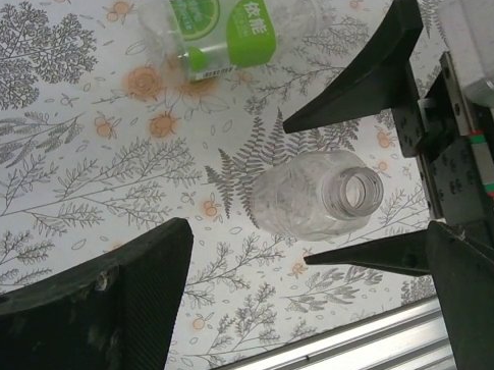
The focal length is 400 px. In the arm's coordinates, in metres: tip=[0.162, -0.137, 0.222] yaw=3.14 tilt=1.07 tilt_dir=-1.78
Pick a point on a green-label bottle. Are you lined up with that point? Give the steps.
Green-label bottle: pixel (226, 29)
Going straight down, the gripper lands at: (227, 236)
Offset right in the picture ≈ -0.014 m
Offset up in the picture ≈ 0.157 m
Picture right, in the arm's axes = (cos(yaw), sin(yaw)) = (cos(3.14), sin(3.14)) = (-1.000, 0.002)
Picture up, in the arm's axes = (-sin(yaw), cos(yaw)) = (-0.002, -1.000)
Move = offset right * picture right + offset up * picture up = -0.014 * (-1.000, 0.002) + 0.157 * (-0.002, -1.000) = (0.014, -0.157) m
Goal = tip + move = (0.162, -0.137) + (0.014, -0.157) = (0.176, -0.294) m
Distance to move = sqrt(0.014^2 + (-0.157)^2) = 0.158 m
Lined up (within 0.02 m)? 0.158 >= 0.02, so no
